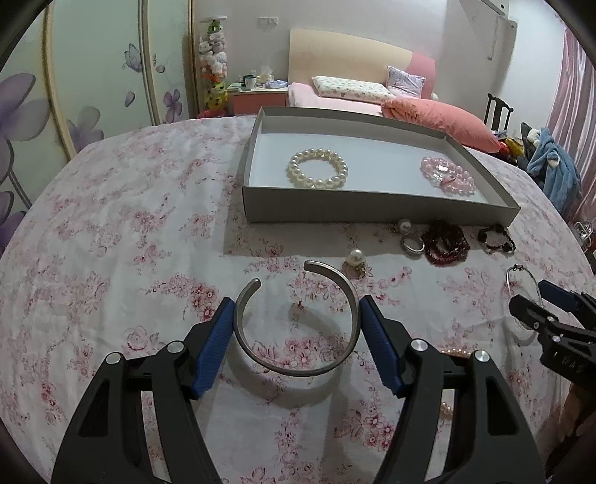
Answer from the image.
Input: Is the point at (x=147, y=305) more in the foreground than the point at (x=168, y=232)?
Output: yes
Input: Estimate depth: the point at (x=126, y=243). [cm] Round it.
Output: 16 cm
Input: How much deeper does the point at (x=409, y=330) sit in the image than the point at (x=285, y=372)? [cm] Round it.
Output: 3 cm
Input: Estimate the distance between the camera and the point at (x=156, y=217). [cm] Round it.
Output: 18 cm
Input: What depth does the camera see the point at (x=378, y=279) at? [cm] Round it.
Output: 16 cm
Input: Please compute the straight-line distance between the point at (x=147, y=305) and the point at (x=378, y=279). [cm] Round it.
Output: 16 cm
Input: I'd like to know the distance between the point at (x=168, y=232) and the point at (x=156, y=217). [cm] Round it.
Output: 3 cm
